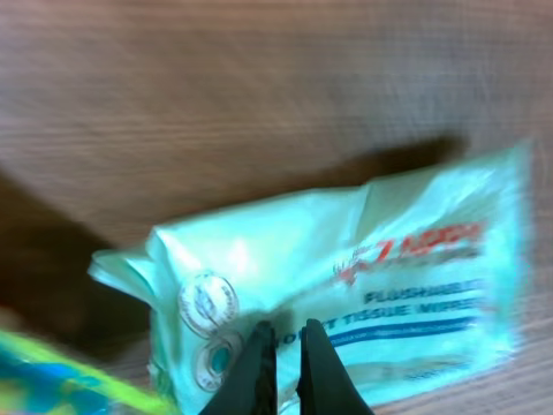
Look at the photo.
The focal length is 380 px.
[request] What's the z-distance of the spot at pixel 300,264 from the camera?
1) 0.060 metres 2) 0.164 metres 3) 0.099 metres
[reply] 3
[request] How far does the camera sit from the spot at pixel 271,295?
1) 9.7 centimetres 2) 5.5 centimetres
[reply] 1
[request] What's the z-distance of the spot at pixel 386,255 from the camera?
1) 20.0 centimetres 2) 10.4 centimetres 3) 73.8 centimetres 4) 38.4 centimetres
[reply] 2
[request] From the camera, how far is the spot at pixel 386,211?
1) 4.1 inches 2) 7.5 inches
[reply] 1
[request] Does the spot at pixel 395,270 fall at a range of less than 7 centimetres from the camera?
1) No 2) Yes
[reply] 1
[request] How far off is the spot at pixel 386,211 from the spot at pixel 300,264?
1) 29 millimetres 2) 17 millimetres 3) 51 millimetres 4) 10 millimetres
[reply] 1
